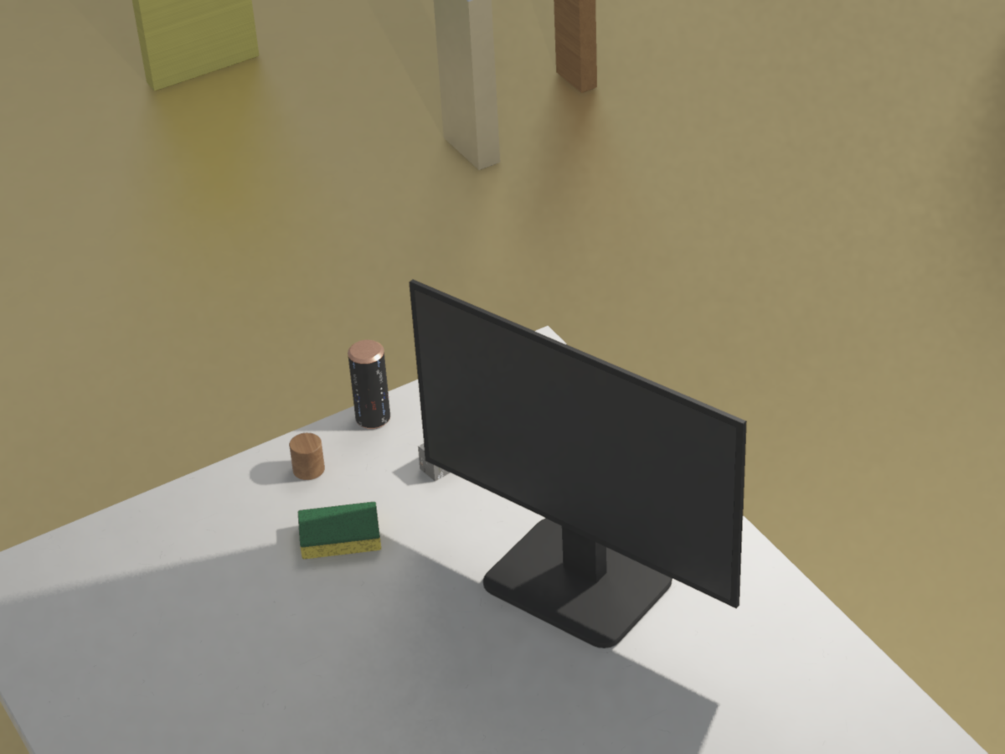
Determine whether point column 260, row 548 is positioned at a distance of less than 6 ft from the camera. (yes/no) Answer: No.
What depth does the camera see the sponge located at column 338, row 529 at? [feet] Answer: Around 9.7 ft.
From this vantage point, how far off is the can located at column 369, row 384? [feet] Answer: Roughly 10.1 ft.
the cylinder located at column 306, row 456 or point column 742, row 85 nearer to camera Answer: The cylinder located at column 306, row 456 is closest.
